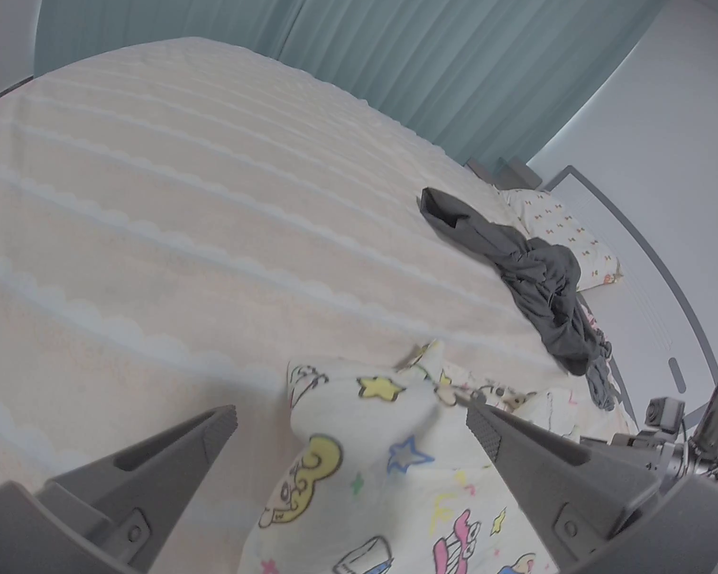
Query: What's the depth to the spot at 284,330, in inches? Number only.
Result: 6.4
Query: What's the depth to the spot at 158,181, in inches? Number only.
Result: 6.7
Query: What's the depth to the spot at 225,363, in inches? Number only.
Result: 5.1
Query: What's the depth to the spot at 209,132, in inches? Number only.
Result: 9.8
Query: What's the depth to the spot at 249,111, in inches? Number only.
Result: 13.2
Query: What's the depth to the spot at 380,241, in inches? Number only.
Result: 11.4
